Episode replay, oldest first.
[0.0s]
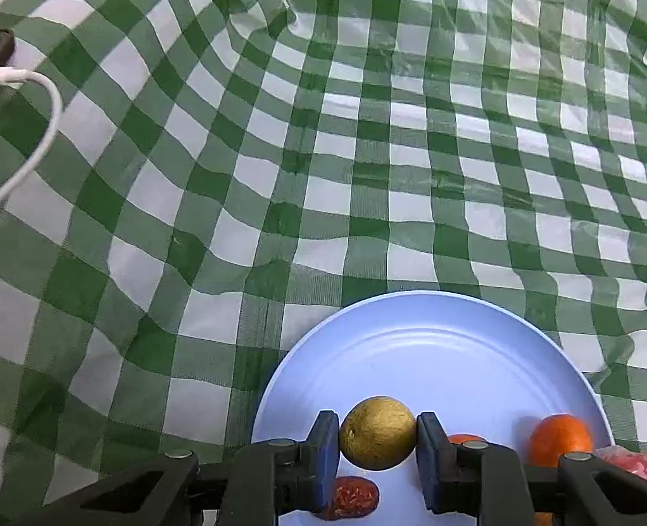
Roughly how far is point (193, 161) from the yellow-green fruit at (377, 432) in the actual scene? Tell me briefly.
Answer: Best guess: 8.8 inches.
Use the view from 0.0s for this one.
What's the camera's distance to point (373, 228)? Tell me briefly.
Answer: The camera is 13.0 inches from point (373, 228).
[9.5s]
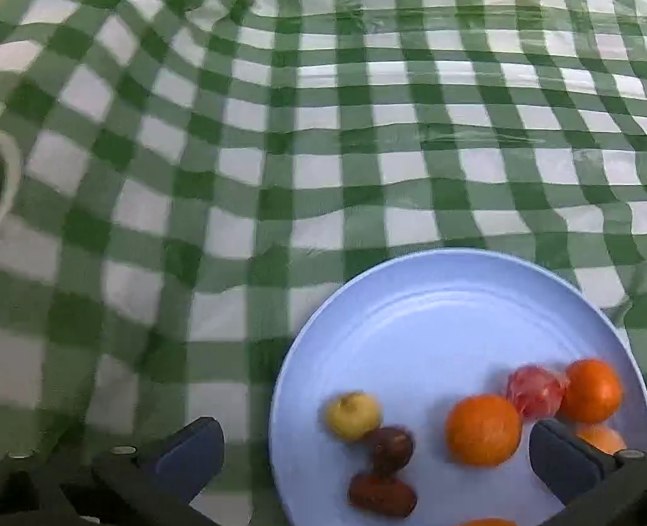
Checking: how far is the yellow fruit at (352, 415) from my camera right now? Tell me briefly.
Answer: 8.5 inches from the camera.
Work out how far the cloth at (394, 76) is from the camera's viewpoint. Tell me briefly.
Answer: About 15.4 inches from the camera.
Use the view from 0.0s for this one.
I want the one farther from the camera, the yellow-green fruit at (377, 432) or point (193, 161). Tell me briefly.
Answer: Point (193, 161), I'd say.
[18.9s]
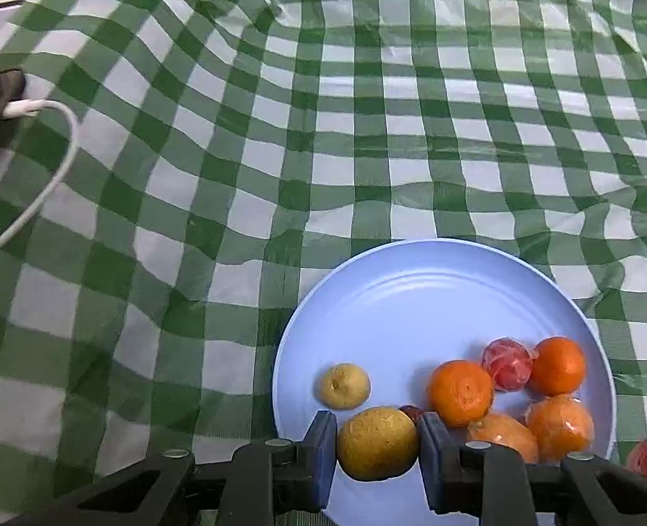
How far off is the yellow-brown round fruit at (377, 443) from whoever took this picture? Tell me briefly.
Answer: That's 4.8 inches.
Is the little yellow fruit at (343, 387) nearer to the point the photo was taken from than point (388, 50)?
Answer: Yes
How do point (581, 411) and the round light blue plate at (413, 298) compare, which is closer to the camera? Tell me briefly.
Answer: That's point (581, 411).
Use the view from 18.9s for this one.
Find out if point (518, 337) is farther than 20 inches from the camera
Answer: No
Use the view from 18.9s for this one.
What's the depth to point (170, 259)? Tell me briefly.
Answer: 10.9 inches or so.
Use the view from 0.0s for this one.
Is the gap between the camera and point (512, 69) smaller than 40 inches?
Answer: Yes
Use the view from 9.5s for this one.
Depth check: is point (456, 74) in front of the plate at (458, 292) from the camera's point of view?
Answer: No
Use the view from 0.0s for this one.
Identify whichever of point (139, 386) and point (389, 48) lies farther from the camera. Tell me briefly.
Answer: Point (389, 48) is the farther one.
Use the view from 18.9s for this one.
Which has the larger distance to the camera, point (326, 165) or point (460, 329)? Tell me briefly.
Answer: Probably point (326, 165).
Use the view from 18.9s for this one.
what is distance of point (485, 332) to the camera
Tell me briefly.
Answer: Maybe 11.0 inches.
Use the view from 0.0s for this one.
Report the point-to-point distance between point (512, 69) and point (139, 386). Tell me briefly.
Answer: Around 17.8 inches, point to point.
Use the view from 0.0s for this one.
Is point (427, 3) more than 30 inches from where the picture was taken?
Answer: No
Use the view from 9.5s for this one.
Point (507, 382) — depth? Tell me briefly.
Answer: That's 8.7 inches.
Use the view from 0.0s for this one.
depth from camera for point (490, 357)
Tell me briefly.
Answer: Roughly 10.4 inches from the viewpoint.
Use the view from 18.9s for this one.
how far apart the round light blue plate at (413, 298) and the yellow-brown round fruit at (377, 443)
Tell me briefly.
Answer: My estimate is 7.1 inches.
